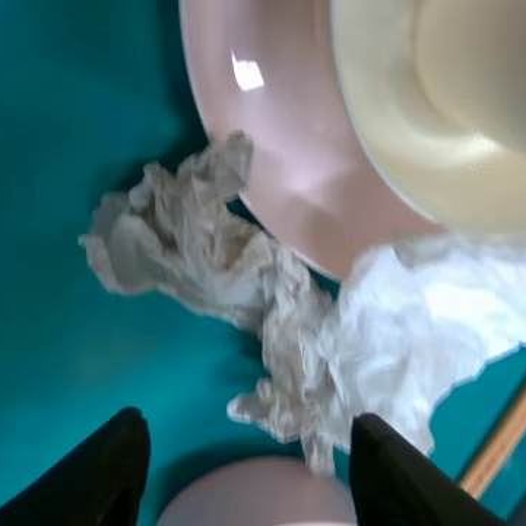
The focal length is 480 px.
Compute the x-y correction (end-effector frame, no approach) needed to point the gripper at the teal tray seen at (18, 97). Jog 6.9cm left and 5.5cm up.
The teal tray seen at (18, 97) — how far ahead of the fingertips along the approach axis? Roughly 7.8cm.
